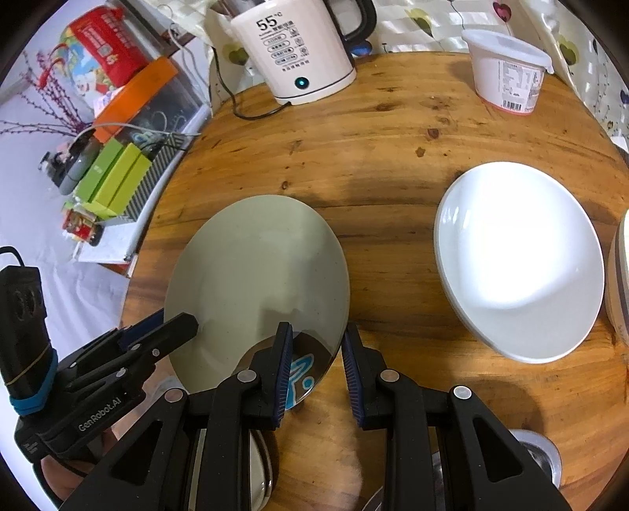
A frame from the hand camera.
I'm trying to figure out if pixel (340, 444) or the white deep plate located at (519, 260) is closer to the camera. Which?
the white deep plate located at (519, 260)

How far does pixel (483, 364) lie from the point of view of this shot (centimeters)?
11.9 cm

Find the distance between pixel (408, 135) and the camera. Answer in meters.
0.209 m

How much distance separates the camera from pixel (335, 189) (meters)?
0.215 m

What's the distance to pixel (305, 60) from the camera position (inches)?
9.4 in

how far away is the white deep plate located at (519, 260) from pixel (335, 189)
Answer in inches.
6.5 in

